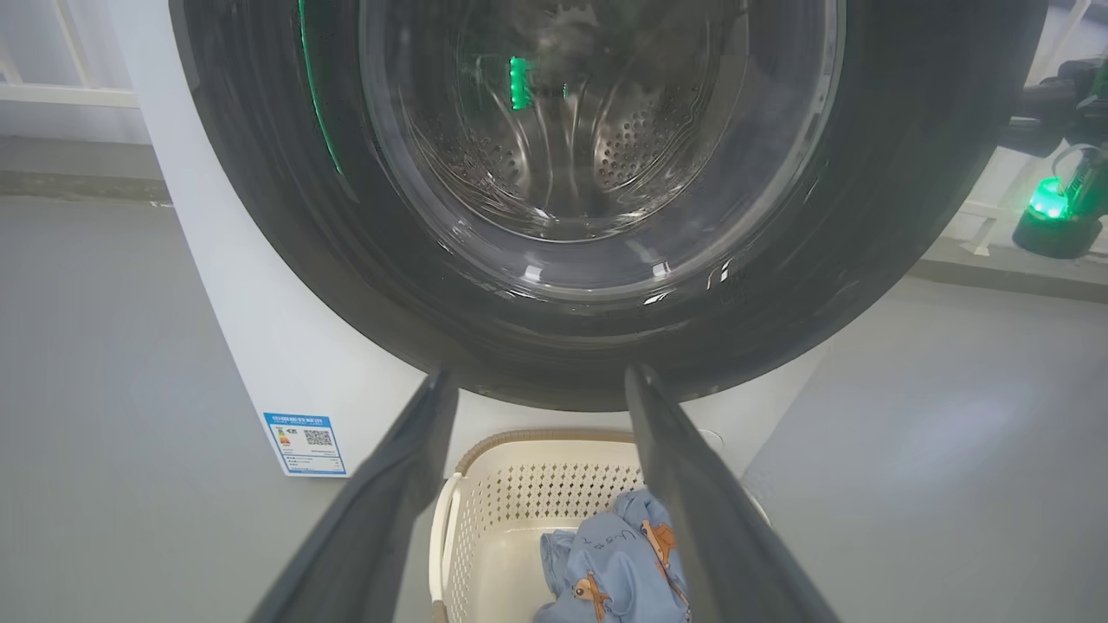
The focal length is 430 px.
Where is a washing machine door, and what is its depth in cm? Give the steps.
Position in the image: (909, 174)
Edges: (244, 205), (959, 205)
Size in pixels = 959 - 244 = 715 px
True size ~ 47.1 cm
Distance = focal length * true size / size in pixels = 430 * 47.1 / 715 = 28.3 cm
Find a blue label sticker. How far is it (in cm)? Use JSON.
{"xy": [305, 443], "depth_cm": 44.8}
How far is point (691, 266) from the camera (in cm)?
35.0
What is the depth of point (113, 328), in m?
0.65
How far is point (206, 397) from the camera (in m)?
0.57
